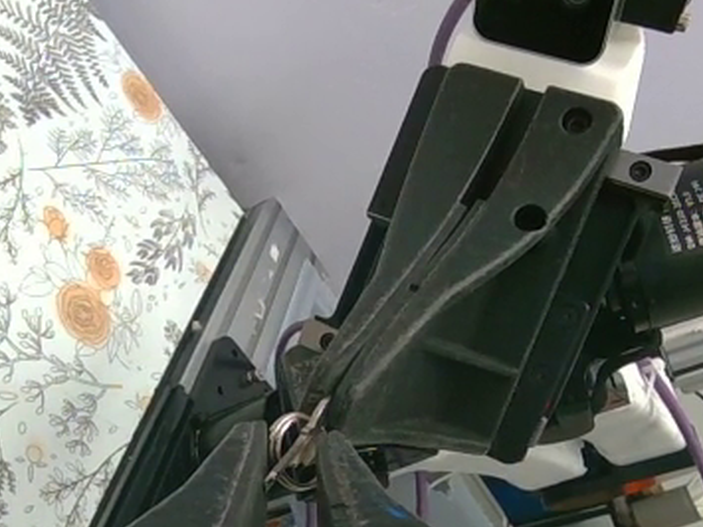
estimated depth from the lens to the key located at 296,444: 14.8 centimetres
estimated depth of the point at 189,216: 57.3 centimetres
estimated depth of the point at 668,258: 28.1 centimetres
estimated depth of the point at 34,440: 36.2 centimetres
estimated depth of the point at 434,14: 59.8 centimetres
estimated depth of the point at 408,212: 20.3 centimetres
